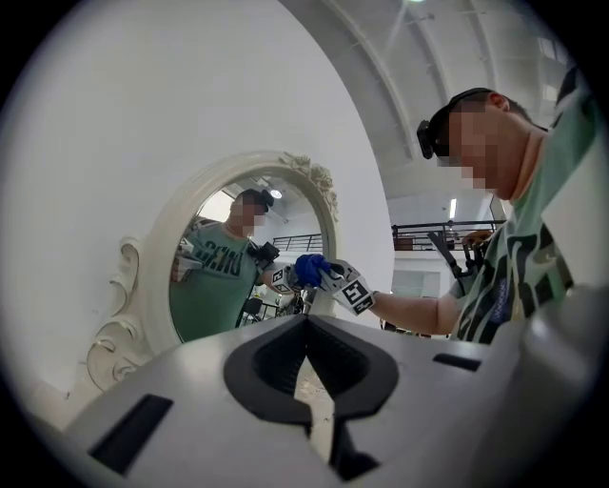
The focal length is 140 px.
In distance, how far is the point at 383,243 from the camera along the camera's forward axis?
3.989 ft

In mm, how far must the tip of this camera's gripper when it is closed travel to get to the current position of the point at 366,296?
264

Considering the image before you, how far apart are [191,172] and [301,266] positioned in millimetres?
367

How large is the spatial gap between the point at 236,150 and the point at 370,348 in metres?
0.385

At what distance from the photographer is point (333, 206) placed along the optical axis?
0.500 metres

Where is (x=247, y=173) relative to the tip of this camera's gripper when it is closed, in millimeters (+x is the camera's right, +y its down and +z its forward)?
(-134, -209, 179)

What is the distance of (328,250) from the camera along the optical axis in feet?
1.769

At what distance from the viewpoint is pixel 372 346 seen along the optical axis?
0.198ft

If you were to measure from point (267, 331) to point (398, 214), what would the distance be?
6.081 metres

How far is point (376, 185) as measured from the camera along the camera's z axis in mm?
1160

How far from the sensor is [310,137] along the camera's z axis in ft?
1.535

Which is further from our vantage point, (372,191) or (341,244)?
(372,191)

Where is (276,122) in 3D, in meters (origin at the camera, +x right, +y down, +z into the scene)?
(-0.085, -0.365, 0.353)

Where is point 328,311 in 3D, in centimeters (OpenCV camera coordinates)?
(8.6, 23.9, 47.9)

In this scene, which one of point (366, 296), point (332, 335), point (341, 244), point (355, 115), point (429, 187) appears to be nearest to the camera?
point (332, 335)

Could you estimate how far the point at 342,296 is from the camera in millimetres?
346

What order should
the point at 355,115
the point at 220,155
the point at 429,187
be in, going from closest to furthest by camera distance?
the point at 220,155 → the point at 355,115 → the point at 429,187

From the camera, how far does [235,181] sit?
0.915ft

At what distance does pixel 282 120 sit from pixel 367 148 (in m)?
1.094

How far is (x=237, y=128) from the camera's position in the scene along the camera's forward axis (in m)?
0.270

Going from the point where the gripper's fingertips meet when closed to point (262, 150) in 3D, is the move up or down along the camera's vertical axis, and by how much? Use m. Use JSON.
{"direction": "up", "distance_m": 0.285}

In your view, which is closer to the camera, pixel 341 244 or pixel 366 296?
pixel 366 296

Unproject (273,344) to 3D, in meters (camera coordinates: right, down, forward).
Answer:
(-0.017, 0.056, 0.069)

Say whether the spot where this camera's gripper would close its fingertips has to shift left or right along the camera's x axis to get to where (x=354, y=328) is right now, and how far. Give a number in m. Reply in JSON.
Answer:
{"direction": "right", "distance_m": 0.024}

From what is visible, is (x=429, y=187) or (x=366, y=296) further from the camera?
(x=429, y=187)

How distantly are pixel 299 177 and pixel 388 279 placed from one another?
4.962ft

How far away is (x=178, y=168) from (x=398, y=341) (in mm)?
367
